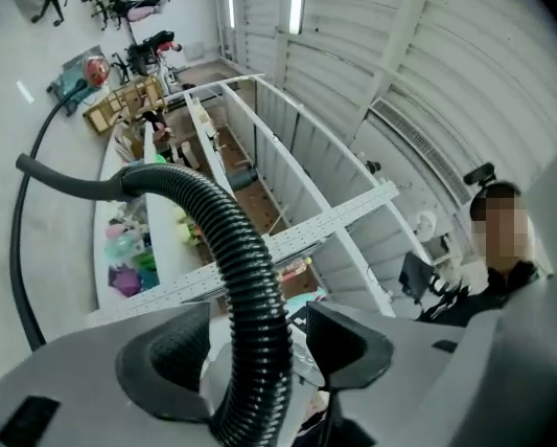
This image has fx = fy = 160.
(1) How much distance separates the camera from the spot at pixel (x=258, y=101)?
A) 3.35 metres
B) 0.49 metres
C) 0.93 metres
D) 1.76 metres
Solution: D)
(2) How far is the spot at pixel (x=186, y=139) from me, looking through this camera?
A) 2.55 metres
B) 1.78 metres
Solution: B)
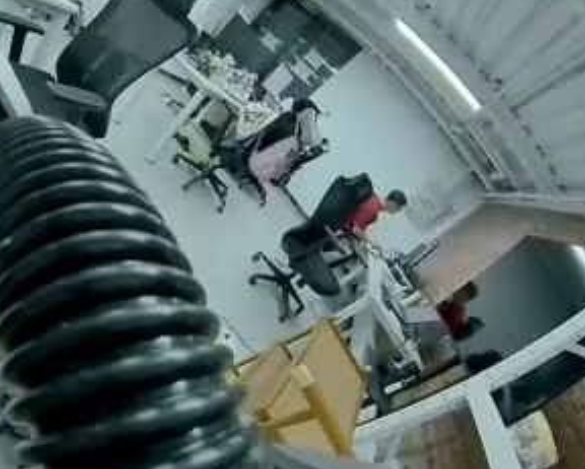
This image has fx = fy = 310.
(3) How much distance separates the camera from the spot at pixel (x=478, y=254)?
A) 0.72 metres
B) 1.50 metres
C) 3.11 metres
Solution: C)
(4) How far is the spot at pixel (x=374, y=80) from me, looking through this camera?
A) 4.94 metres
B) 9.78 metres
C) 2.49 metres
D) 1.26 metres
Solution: A)
